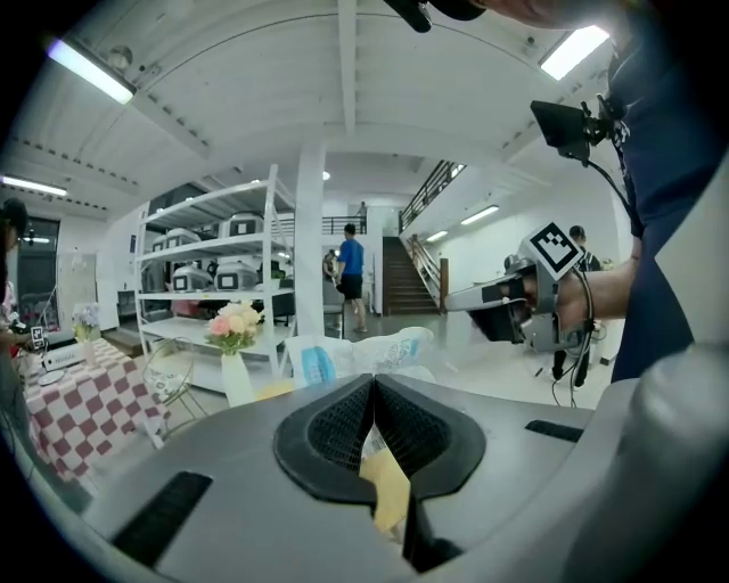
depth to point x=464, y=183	2.80 meters
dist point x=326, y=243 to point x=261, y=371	5.90 meters
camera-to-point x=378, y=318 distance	3.55 meters
